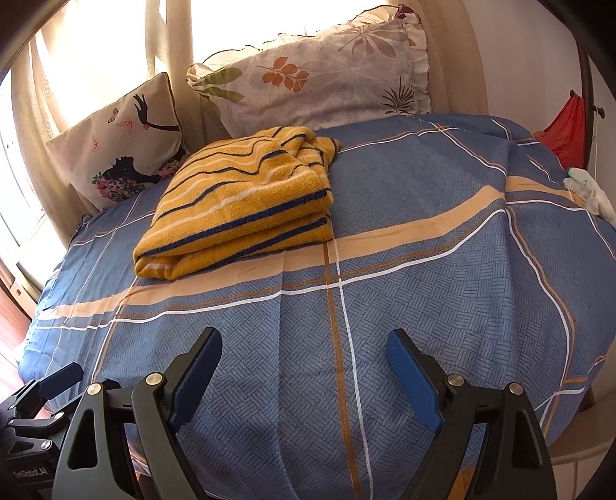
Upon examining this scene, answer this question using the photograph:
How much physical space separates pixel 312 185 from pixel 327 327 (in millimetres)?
97

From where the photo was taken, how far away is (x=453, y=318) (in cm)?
11.6

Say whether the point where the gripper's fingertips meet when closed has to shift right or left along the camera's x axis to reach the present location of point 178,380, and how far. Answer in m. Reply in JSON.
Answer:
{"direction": "left", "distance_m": 0.047}

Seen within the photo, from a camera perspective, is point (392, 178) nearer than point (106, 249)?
Yes

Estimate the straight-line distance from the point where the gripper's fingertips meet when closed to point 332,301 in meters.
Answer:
0.030

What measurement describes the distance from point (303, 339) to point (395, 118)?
44.0cm

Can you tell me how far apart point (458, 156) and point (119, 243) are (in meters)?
0.530

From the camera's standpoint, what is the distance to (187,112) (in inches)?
15.66

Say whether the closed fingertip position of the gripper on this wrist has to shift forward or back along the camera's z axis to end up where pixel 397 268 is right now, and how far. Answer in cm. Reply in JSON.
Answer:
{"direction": "forward", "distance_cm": 2.6}

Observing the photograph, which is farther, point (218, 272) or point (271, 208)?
point (218, 272)

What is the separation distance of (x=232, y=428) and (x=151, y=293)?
0.536 ft

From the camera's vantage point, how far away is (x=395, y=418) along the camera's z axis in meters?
0.090

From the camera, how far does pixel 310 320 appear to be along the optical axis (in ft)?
0.471

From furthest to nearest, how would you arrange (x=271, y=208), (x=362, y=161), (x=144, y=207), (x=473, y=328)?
(x=144, y=207) > (x=362, y=161) > (x=271, y=208) > (x=473, y=328)

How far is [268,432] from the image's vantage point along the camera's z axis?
0.311 ft

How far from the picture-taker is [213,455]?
91 mm

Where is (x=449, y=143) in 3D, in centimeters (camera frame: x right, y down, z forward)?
(20.8, -17.4, 25.9)

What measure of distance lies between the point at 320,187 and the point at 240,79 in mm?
360

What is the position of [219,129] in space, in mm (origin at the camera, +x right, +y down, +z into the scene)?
(-190, -305, 445)

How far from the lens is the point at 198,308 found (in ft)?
0.557

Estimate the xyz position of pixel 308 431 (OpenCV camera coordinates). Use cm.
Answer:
(0.2, 8.1, 9.5)

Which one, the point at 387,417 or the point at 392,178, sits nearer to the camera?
the point at 387,417

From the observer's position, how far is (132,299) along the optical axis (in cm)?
19.5

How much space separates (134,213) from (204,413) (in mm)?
447

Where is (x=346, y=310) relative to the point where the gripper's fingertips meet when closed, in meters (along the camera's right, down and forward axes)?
(0.025, -0.009, 0.014)

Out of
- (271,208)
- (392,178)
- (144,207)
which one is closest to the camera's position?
(271,208)

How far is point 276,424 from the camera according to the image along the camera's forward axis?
0.097 metres
